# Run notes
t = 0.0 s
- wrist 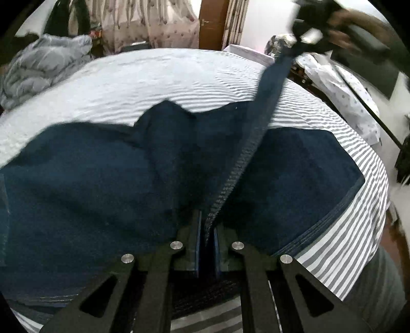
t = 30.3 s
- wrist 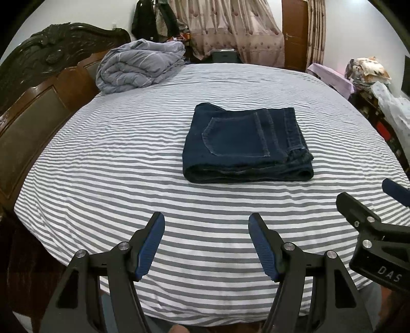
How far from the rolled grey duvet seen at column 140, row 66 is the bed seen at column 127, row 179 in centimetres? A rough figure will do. ~81 centimeters
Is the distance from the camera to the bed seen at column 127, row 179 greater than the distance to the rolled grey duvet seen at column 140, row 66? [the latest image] Nope
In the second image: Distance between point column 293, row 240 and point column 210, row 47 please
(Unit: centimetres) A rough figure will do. ~351 centimeters
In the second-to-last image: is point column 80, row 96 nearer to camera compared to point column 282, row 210 Nope
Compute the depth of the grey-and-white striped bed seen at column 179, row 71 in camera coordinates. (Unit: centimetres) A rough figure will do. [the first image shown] ~44 centimeters
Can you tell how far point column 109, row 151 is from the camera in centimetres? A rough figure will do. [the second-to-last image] ~16 centimeters
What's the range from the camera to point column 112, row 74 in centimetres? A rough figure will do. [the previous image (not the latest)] ~40 centimeters
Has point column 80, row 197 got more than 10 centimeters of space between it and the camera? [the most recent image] Yep
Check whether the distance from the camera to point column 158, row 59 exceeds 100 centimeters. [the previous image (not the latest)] Nope
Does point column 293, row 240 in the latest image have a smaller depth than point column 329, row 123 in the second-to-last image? Yep
